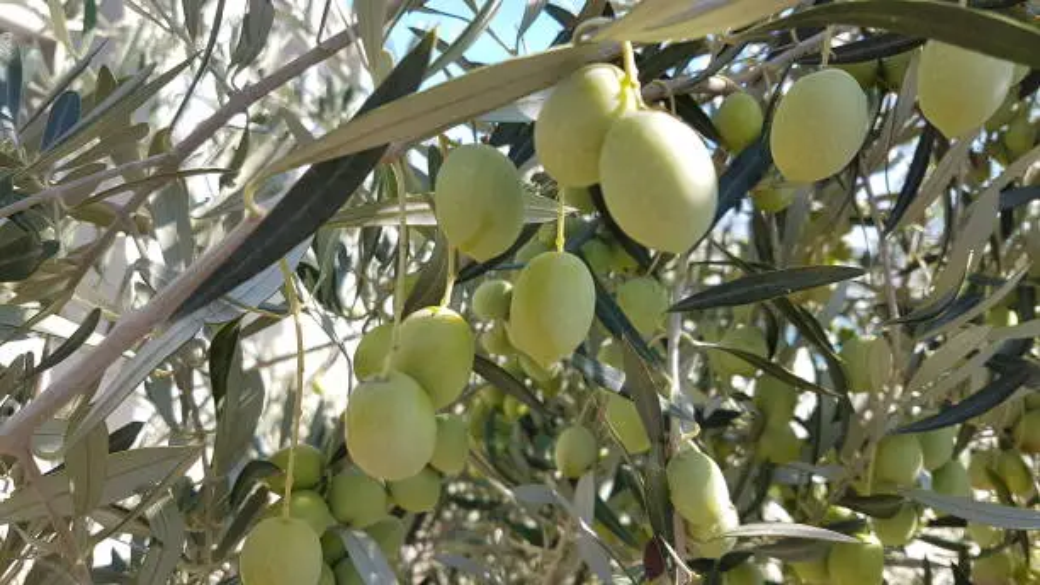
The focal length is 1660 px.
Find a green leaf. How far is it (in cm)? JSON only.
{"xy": [447, 102], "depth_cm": 28.1}
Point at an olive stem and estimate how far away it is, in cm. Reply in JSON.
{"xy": [299, 385], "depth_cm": 32.9}
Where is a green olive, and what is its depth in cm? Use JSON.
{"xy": [658, 181], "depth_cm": 27.0}
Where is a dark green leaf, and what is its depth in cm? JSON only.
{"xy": [310, 194], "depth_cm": 30.0}
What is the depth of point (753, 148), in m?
0.445
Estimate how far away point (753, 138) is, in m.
0.448
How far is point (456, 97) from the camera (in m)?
0.281
